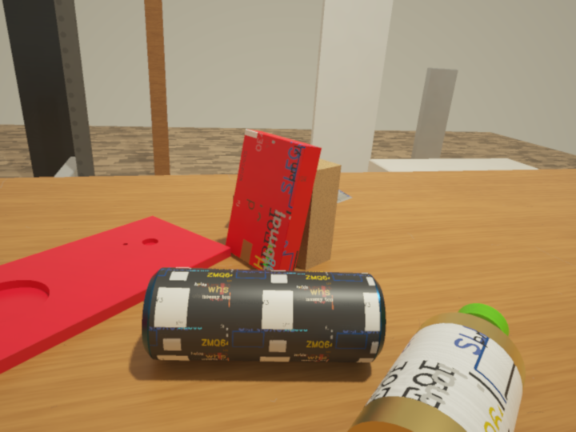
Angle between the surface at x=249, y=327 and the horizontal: 69°
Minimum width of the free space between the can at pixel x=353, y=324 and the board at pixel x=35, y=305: 0.035 m
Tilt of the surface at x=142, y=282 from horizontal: 0°
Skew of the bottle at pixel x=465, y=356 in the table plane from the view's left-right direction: 54°
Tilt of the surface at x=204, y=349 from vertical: 10°
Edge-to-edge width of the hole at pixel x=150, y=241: 0.014 m
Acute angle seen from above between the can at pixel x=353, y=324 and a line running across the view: 3°
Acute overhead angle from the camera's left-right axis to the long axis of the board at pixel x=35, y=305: 55°
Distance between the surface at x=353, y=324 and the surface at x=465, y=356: 0.061 m
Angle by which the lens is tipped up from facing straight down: 68°
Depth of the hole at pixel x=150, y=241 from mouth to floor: 0.005 m
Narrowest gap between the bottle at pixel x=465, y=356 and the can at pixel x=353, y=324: 0.013 m
